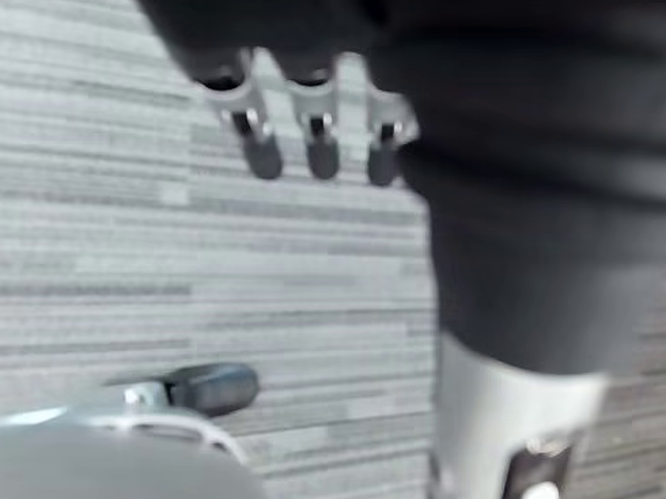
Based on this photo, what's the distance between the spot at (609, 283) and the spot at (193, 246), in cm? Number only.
65.3
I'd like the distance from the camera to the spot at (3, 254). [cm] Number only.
61.7
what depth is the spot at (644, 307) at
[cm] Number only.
6.3
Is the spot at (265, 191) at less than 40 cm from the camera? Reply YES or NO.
NO
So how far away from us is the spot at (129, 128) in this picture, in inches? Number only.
26.6
